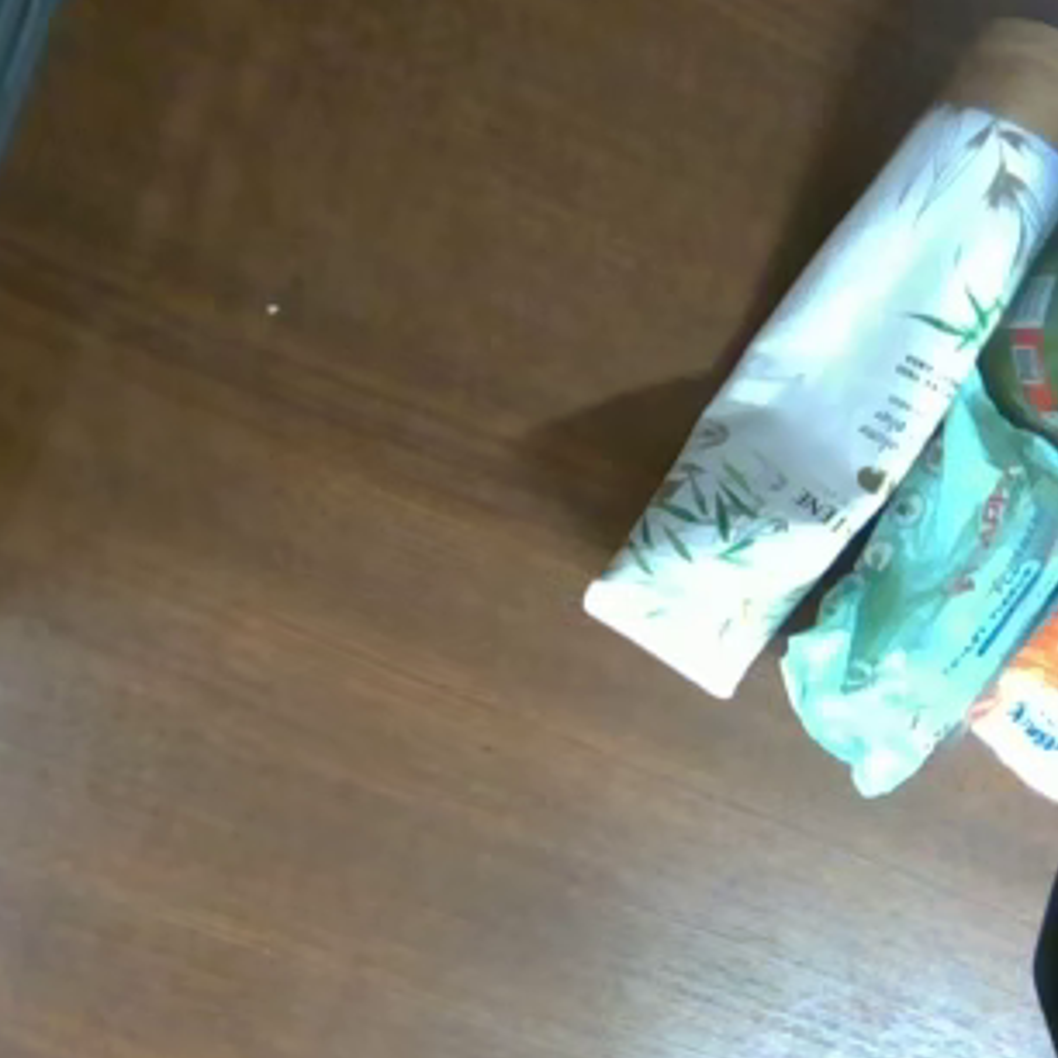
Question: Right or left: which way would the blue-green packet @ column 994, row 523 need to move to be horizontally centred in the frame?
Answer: Left.

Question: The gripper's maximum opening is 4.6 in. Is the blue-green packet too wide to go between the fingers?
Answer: No.

